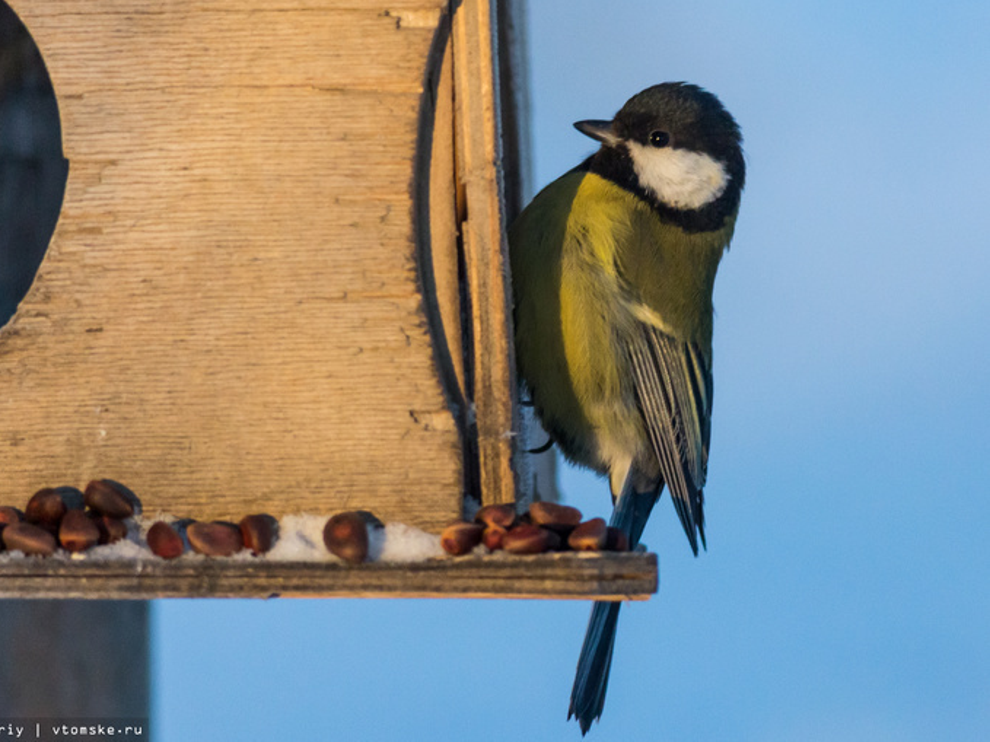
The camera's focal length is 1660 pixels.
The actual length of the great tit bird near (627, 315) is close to 13.5 centimetres.
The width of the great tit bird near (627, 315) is 4.1 centimetres.
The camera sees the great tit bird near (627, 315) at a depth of 34.2 centimetres.
